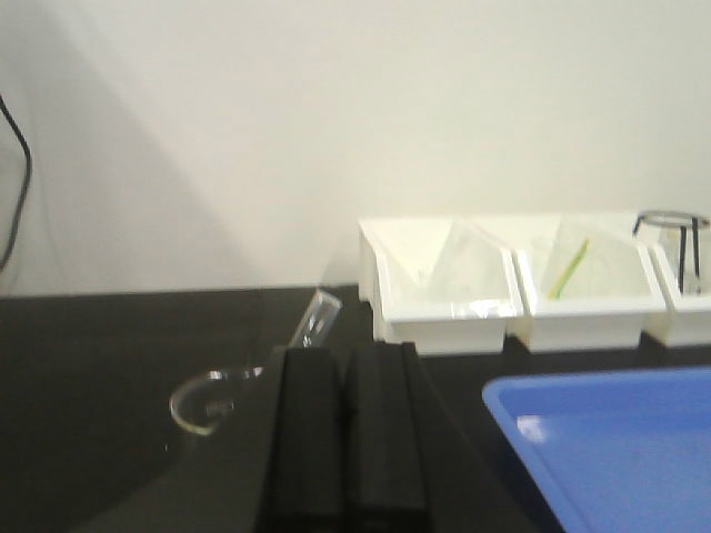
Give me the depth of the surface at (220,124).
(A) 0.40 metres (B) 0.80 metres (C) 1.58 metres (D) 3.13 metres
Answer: B
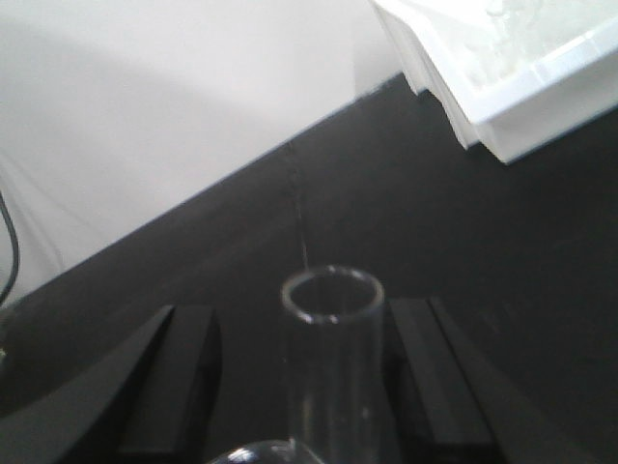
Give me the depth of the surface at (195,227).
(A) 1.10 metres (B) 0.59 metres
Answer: B
